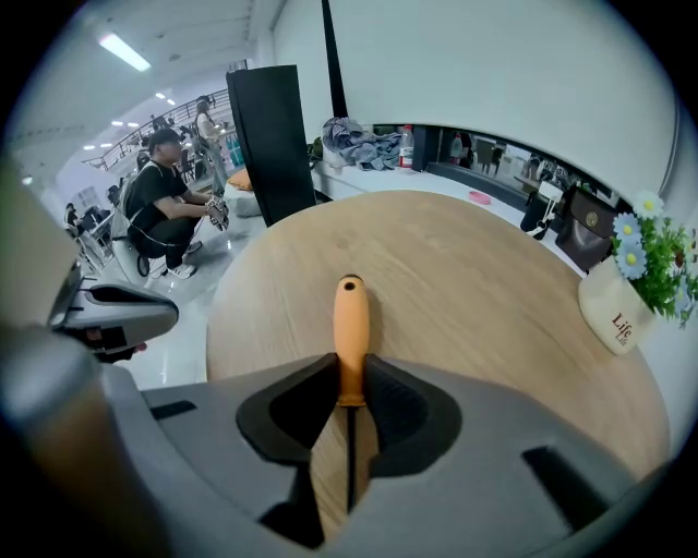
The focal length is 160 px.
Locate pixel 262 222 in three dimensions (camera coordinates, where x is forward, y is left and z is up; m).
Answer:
(1.294, 0.765, 0.452)

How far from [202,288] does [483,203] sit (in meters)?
1.45

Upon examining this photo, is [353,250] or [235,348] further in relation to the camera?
[353,250]

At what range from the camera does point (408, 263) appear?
0.586ft

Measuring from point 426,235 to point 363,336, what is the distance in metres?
0.17

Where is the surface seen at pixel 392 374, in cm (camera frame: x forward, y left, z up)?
(7.6, -2.1, -5.1)

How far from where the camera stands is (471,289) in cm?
14.7

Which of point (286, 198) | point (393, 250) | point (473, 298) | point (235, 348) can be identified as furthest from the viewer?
point (286, 198)

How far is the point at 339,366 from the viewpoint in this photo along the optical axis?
10.4 cm

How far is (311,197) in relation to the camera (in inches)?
44.72

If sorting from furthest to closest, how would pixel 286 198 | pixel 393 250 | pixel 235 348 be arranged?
pixel 286 198 → pixel 393 250 → pixel 235 348

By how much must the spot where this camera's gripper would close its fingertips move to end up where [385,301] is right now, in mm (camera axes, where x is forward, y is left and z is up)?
(39, -39, 29)

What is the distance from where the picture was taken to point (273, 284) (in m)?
0.17

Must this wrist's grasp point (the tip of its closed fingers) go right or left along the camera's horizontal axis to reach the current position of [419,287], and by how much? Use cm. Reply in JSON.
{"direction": "right", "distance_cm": 7.4}

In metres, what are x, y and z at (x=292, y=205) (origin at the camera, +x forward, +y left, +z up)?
(1.108, 0.419, 0.505)

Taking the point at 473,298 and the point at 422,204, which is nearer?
the point at 473,298

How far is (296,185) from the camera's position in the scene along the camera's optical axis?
1.03 meters

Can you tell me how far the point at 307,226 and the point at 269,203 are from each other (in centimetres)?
100.1

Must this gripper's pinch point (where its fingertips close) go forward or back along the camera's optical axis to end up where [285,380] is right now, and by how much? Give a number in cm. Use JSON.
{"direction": "back", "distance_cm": 4.0}

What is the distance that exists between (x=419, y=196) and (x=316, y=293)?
302mm

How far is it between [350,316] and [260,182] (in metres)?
1.16

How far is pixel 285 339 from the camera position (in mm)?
125

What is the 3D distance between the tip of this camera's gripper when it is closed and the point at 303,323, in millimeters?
46

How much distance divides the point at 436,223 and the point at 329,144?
2.956 ft

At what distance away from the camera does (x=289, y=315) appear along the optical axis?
0.14m

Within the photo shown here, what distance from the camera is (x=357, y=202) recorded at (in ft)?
1.00

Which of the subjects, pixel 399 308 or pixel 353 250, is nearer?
pixel 399 308
